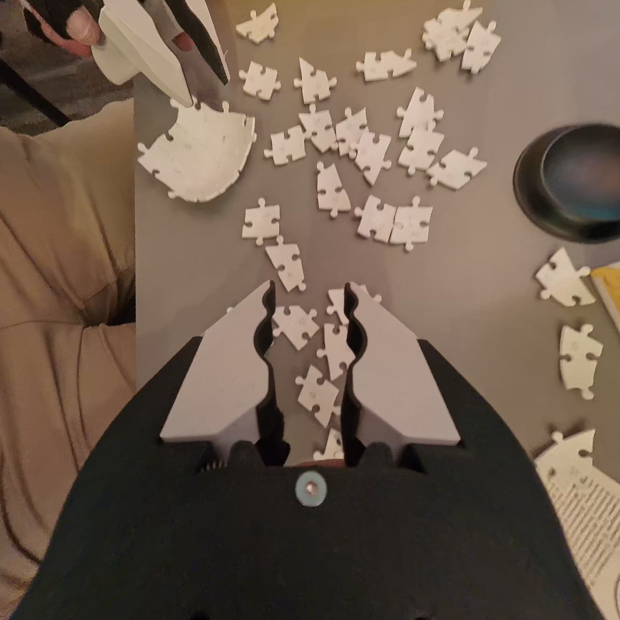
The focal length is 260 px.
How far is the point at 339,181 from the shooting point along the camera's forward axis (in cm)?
20.8

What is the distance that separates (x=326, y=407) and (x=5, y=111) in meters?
1.965

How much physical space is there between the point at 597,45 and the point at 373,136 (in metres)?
0.184

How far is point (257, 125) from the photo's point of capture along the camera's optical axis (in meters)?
0.226

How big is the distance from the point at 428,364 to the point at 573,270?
179 millimetres

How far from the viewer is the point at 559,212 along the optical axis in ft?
0.585

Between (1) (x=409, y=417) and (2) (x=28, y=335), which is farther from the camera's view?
(2) (x=28, y=335)

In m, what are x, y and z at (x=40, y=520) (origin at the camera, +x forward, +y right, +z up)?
(0.217, -0.225, -0.175)

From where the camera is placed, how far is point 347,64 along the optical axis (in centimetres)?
22.4

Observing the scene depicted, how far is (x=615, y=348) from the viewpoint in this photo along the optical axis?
17.2cm

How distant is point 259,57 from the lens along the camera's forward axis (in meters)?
0.235

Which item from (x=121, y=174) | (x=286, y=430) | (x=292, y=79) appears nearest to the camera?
(x=286, y=430)

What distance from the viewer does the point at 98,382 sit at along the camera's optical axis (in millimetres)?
249

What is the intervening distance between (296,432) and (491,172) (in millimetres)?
243

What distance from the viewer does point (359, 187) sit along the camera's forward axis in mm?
208

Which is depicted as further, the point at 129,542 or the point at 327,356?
the point at 327,356

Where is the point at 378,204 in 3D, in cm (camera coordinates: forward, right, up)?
(20.2, 5.3, 8.2)
